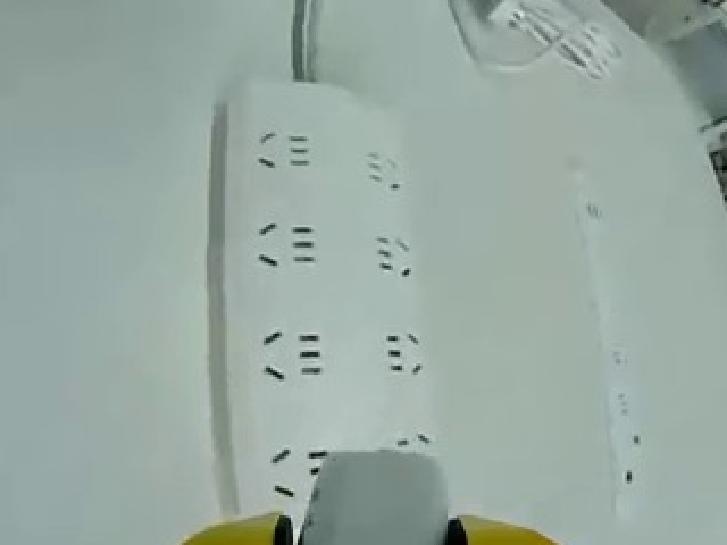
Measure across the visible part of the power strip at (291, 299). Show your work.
Real size ≈ 9.3 cm
Opposite edges: (211, 304), (417, 292)
Size in the image = sqrt((417 - 211)^2 + (304 - 292)^2) = 206 px
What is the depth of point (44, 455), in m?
0.149
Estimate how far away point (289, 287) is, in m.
0.188
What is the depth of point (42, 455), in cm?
14.9
